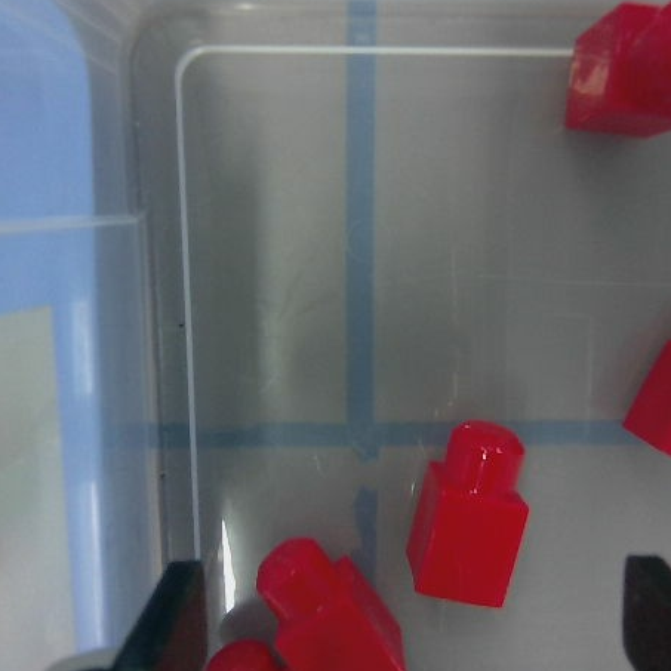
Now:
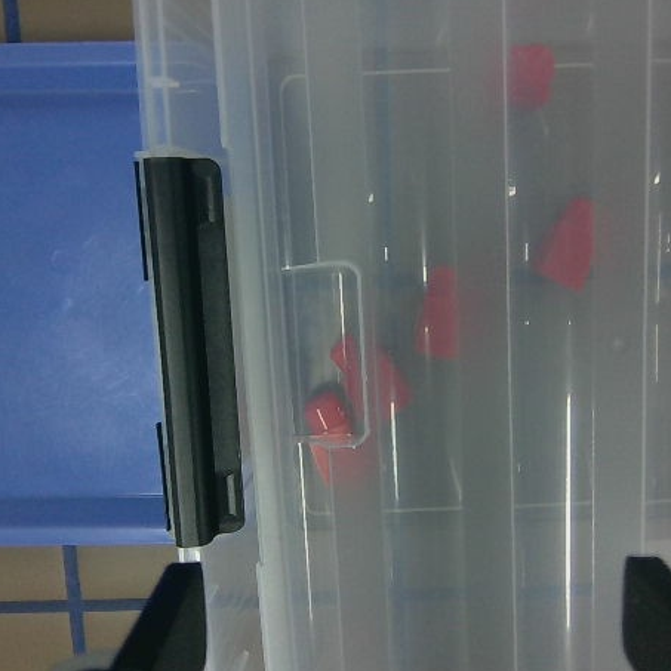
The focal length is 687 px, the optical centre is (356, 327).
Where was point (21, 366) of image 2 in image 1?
out of view
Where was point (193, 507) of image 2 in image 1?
out of view
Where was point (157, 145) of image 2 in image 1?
out of view
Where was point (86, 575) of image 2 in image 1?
out of view
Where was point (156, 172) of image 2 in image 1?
out of view
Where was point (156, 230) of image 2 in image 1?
out of view
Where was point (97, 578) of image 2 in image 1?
out of view
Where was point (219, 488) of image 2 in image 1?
out of view
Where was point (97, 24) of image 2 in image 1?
out of view
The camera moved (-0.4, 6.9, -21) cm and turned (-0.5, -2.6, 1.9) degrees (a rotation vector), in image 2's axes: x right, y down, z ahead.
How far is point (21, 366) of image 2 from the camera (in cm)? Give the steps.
Match in image 1: out of view, so can't triangulate
Depth ~ 47.8 cm
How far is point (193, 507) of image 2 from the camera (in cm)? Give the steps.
Match in image 1: out of view, so can't triangulate
Depth ~ 30.9 cm
